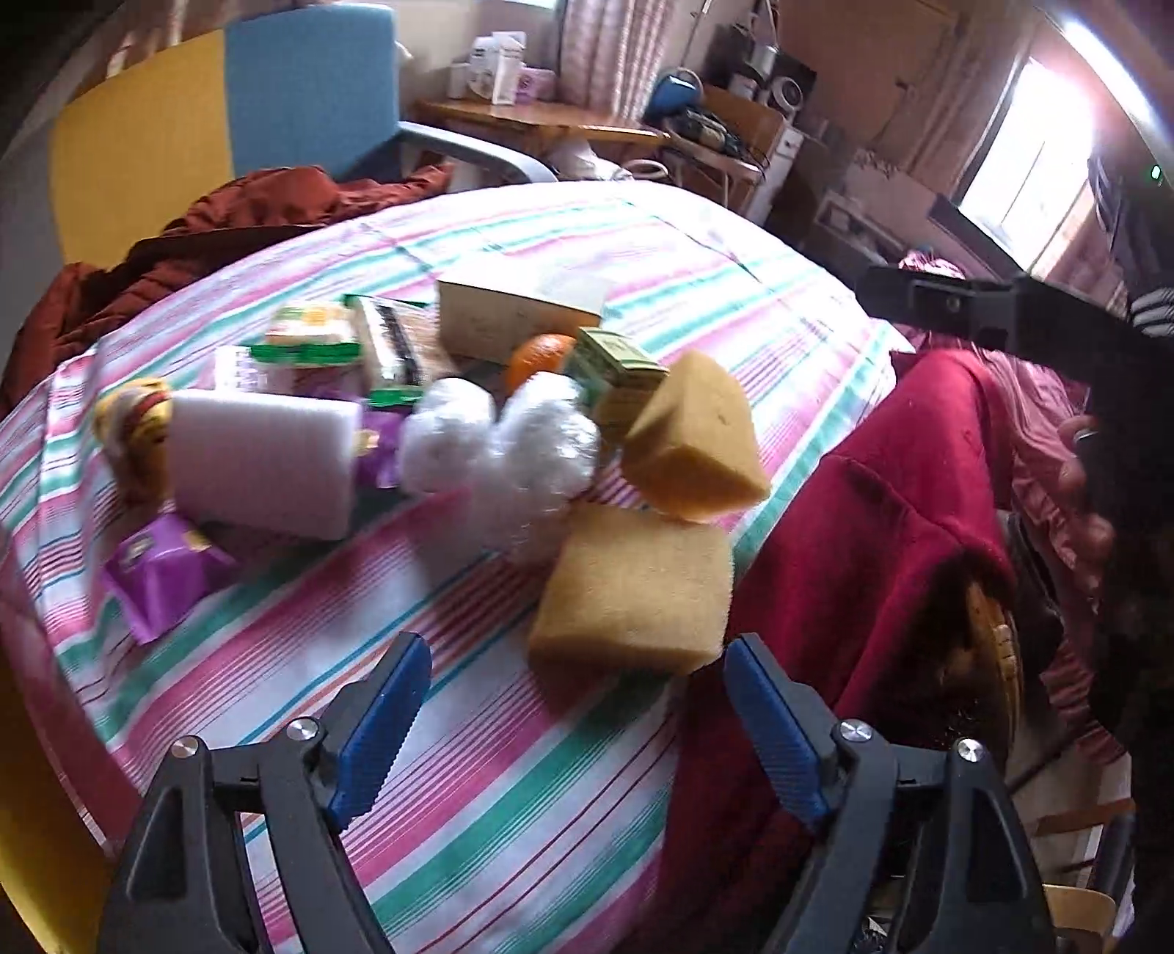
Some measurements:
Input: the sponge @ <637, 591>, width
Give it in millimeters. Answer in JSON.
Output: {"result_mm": 68}
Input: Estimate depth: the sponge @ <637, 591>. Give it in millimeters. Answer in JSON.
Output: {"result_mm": 157}
